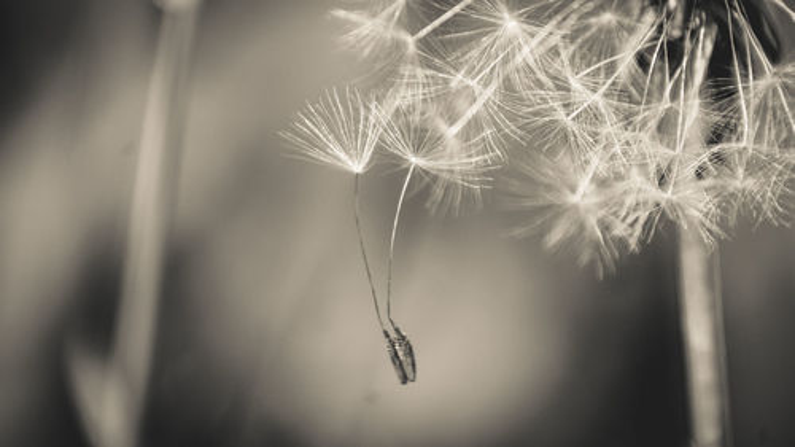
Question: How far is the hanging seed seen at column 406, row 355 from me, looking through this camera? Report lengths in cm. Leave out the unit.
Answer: 4.2

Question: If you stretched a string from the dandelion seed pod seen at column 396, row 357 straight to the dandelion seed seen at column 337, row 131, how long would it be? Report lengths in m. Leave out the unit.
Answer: 0.016

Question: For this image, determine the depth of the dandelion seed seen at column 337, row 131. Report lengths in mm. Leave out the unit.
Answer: 47

